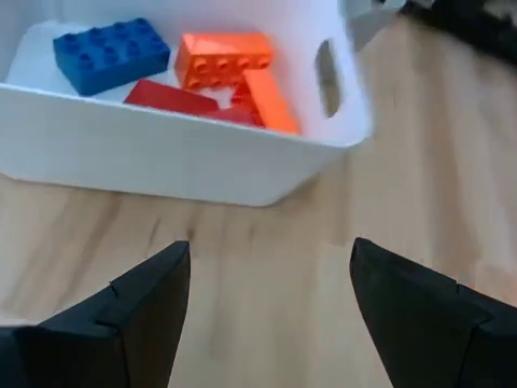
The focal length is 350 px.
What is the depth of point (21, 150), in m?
0.158
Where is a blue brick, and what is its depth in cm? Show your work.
Pixel: (110, 55)
Edge pixels: (62, 70), (160, 38)
Span in the image = √((160 − 62)² + (70 − 38)²) = 103 px
Actual span ≈ 6.6 cm
Distance = focal length × actual span / span in the image = 350 × 6.6 / 103 = 22.4 cm
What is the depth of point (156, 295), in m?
0.074
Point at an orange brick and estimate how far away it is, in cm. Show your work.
Pixel: (215, 55)
Edge pixels: (176, 61), (270, 61)
Span in the image = 270 − 176 = 94 px
Actual span ≈ 6.7 cm
Distance = focal length × actual span / span in the image = 350 × 6.7 / 94 = 24.9 cm
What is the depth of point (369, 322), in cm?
9.4
